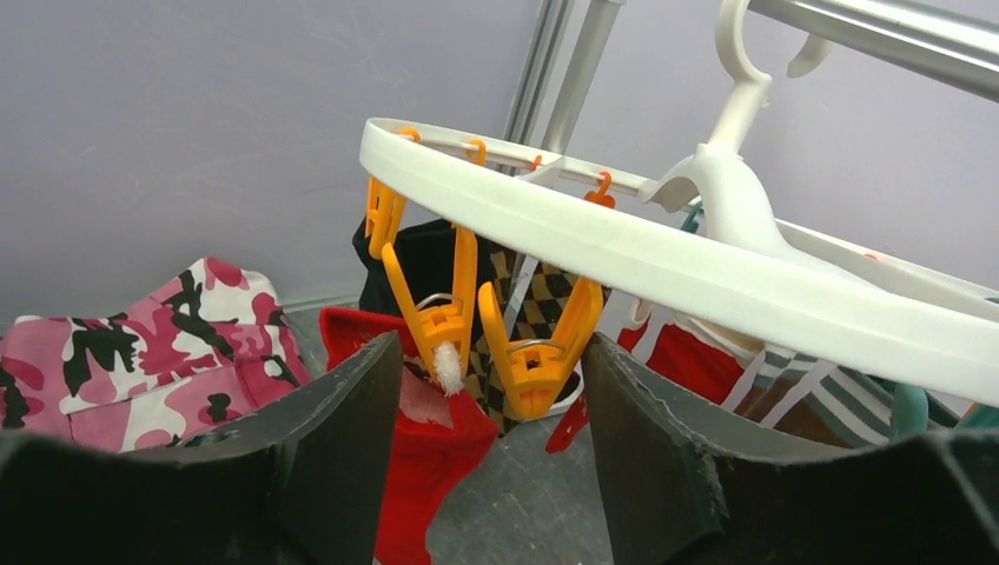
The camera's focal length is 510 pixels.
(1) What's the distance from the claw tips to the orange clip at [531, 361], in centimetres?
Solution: 1.5 centimeters.
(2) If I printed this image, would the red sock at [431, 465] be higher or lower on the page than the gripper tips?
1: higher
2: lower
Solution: 2
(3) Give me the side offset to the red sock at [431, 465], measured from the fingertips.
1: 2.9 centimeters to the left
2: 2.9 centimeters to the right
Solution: 1
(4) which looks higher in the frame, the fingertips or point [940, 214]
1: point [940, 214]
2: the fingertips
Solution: 1
